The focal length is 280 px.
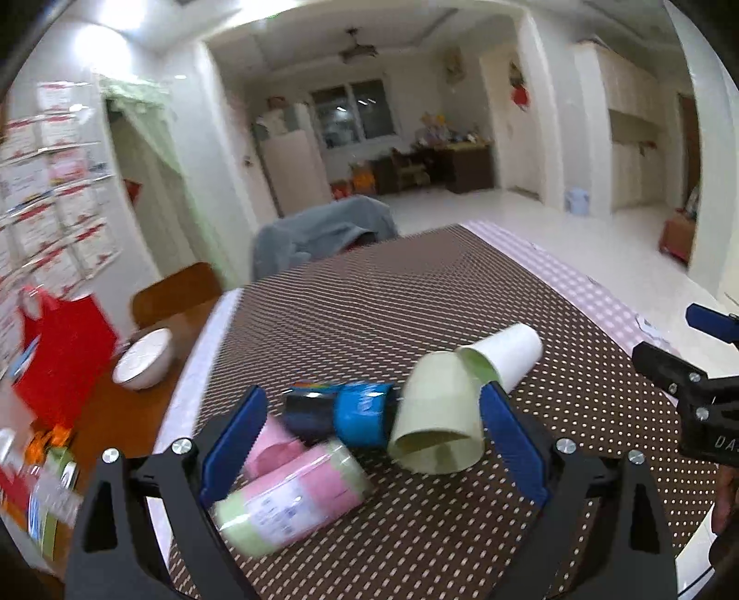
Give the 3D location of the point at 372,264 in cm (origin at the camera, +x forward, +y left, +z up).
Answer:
(63.0, -0.1, 10.2)

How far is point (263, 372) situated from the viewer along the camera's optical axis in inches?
15.91

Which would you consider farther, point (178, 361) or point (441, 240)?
point (441, 240)

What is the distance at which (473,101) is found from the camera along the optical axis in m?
3.110

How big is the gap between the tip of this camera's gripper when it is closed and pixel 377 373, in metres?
0.231

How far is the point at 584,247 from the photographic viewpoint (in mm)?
1805

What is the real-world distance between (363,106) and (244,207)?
11.026 feet

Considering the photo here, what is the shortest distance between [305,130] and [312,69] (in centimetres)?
164.8

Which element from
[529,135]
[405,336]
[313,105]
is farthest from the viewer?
[313,105]

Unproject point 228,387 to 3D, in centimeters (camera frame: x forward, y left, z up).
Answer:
(39.1, 22.2, -12.1)

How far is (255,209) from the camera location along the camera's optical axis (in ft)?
7.107

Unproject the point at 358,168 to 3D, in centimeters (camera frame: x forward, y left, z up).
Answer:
(436.7, 22.5, 237.5)

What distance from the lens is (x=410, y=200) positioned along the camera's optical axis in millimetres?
3808

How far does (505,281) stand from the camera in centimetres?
44.9

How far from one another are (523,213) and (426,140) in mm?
2532

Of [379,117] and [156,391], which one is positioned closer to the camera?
[156,391]

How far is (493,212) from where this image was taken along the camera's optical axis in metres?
2.773

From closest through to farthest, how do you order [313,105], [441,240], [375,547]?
1. [375,547]
2. [441,240]
3. [313,105]

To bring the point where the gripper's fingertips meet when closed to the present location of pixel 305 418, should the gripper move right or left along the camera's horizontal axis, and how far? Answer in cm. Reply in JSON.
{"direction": "left", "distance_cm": 6.2}

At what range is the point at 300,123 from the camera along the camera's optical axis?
9.707 ft

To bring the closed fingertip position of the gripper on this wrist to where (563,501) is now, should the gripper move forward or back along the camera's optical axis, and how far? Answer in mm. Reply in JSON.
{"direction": "back", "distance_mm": 83}

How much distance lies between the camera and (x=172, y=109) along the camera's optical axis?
4.575 feet

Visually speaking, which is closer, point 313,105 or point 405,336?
point 405,336

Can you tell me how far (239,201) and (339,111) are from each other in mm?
3166

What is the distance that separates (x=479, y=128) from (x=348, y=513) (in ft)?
14.713

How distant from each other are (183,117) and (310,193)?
6.855 feet

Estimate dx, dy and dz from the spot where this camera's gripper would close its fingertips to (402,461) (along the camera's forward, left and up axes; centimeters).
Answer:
(9.5, -2.7, -9.9)
